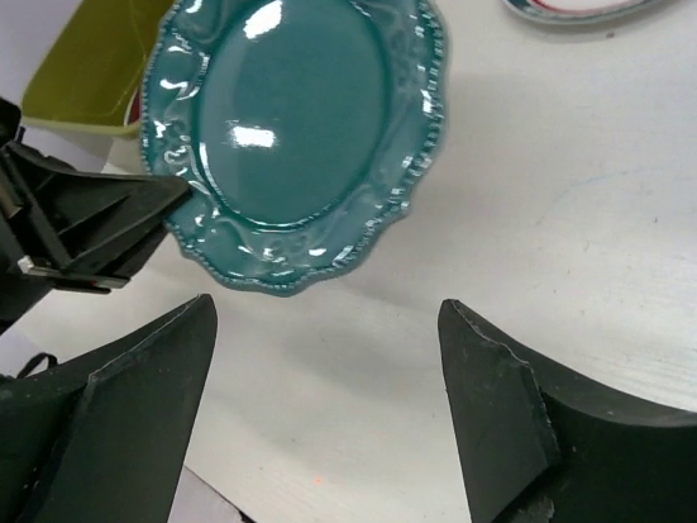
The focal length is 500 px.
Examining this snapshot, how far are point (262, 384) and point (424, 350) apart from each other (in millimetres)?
159

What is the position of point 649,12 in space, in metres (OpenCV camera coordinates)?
(0.247, -0.205, 0.400)

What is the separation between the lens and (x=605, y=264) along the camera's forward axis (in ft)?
1.119

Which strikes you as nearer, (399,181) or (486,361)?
(486,361)

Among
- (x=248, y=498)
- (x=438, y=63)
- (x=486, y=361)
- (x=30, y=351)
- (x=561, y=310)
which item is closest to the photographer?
(x=486, y=361)

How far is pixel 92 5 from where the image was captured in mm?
659

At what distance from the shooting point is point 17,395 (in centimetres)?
7.4

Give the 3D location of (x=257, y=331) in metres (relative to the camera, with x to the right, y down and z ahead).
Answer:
(-0.089, 0.067, 0.483)

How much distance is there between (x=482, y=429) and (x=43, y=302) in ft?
2.585

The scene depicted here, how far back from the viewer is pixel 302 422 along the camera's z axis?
41.6 centimetres

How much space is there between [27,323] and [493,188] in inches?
27.20

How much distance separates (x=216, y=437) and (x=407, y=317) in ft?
0.695

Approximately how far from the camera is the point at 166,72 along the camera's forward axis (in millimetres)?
313

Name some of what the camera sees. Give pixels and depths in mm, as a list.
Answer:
- plate (296,109): 262 mm

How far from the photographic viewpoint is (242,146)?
0.285 meters

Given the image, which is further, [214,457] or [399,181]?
[214,457]

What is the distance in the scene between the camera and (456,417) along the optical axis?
0.129 metres

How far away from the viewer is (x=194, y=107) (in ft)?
1.014
